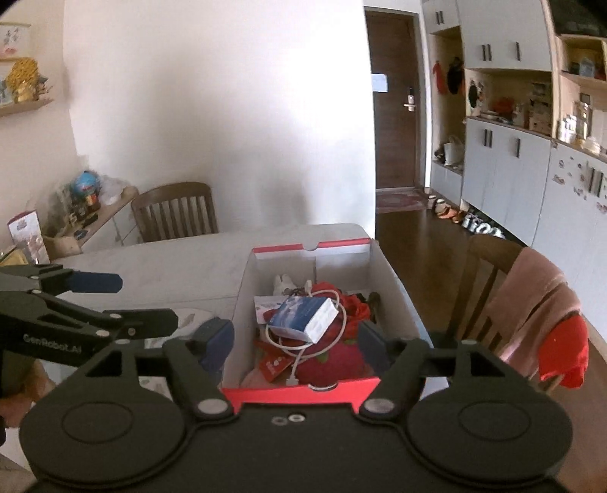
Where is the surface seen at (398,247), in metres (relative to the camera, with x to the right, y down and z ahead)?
(0.754, -0.088, 2.082)

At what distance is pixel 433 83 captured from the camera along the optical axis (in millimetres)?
2321

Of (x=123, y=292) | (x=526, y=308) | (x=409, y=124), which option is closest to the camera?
(x=526, y=308)

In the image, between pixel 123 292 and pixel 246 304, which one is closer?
pixel 246 304

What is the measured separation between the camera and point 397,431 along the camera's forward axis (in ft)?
0.158

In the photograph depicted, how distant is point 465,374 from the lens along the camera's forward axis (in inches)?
2.43

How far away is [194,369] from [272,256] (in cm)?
41.3

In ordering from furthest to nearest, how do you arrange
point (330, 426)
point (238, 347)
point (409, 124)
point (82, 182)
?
point (409, 124) > point (82, 182) > point (238, 347) > point (330, 426)

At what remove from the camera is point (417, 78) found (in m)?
2.431

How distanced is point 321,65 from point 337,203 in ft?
2.418

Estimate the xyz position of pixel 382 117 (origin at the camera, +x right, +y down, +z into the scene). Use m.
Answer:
(0.897, -1.530, 2.703)

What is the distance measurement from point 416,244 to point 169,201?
179.3 cm

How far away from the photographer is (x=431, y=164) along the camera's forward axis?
2787mm

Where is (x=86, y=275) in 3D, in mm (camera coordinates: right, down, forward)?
(-186, 15, 194)

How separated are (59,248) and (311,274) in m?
0.999

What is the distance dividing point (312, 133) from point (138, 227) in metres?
1.018

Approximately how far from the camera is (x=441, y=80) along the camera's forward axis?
89.30 inches

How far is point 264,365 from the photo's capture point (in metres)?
0.350

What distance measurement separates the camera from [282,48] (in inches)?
41.64

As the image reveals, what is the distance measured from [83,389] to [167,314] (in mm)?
121

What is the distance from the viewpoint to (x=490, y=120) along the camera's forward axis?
1719mm

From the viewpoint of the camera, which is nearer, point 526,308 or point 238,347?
point 238,347

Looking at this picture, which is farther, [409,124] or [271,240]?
[409,124]
